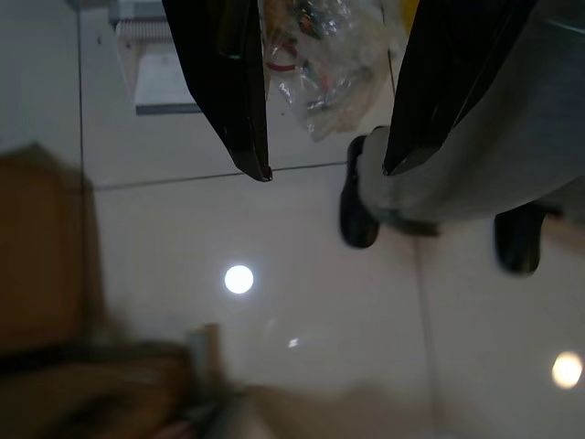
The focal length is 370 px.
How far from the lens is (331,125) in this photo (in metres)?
0.57

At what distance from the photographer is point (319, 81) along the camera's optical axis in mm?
548

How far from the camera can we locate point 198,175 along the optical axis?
601 millimetres

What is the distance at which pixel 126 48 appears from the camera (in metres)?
0.55

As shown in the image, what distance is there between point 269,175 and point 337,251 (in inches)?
19.78

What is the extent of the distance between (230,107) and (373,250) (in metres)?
0.55

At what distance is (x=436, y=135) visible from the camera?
0.09 metres

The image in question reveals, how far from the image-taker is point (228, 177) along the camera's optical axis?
59.0 cm

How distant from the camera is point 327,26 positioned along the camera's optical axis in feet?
1.72

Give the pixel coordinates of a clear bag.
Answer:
[328, 55]

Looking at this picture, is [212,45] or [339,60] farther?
[339,60]

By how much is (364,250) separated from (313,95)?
25.6 centimetres

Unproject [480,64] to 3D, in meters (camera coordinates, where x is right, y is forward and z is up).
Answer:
(0.034, 0.068, 0.028)

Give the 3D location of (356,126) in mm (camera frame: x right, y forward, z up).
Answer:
(98, 576, 138)

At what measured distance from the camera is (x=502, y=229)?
60.5 centimetres

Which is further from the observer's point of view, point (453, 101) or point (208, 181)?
point (208, 181)

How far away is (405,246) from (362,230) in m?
0.09
